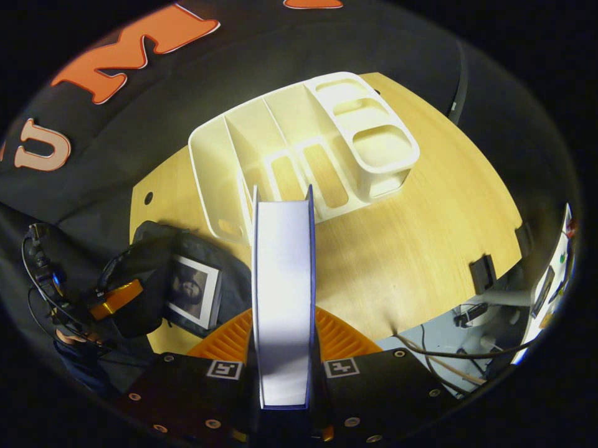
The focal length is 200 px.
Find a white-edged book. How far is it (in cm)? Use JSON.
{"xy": [283, 247], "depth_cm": 11.0}
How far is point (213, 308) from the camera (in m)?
0.385
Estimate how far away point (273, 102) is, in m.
0.290
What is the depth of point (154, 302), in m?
0.376
